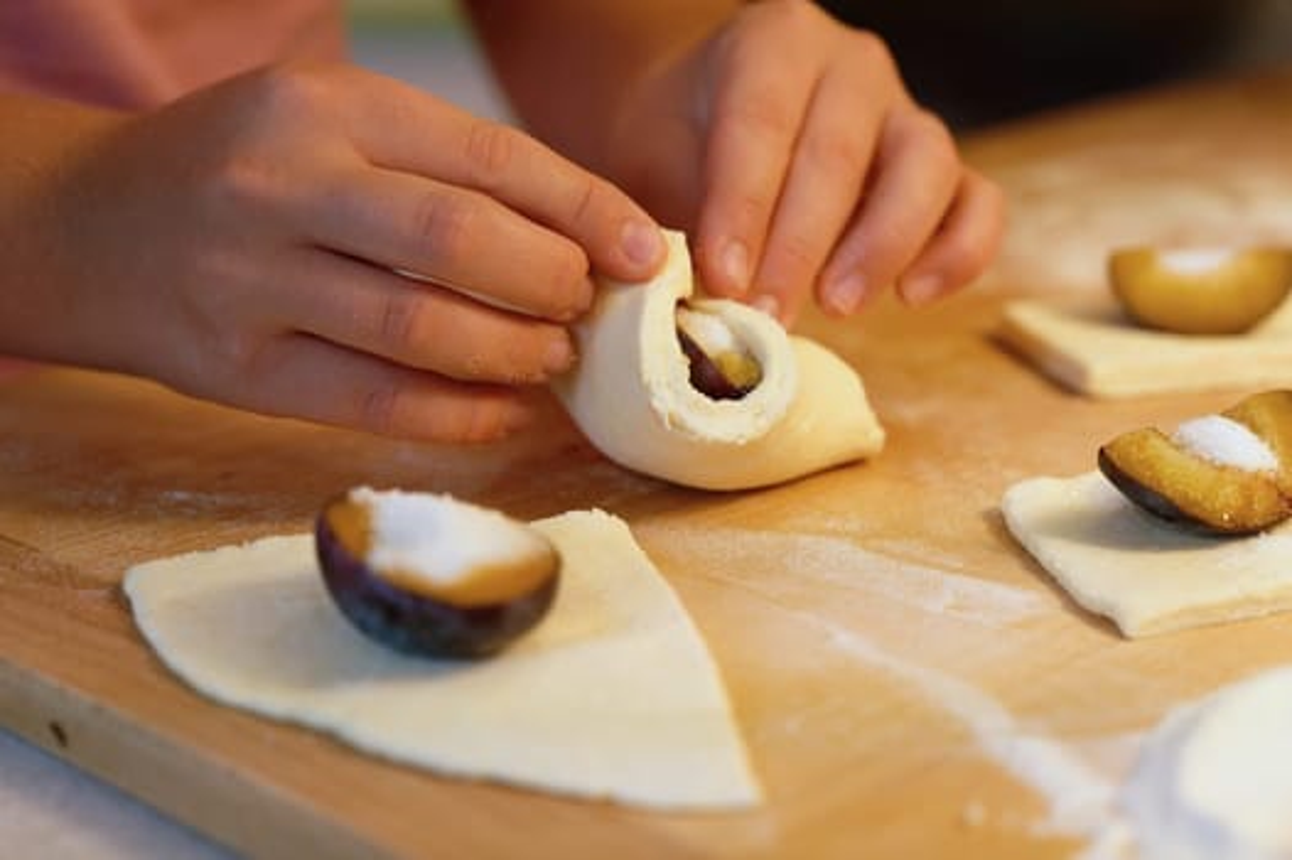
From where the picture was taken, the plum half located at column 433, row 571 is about 46.2 centimetres away.
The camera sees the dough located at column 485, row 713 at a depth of 45.4 centimetres.
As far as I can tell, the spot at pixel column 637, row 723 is 45.2 centimetres from the camera.
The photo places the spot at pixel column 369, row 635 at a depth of 46.7 centimetres.
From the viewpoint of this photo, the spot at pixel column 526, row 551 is 47.4 centimetres away.
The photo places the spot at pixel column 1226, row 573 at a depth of 50.7 centimetres.
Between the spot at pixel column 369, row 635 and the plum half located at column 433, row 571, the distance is 1.7 centimetres.
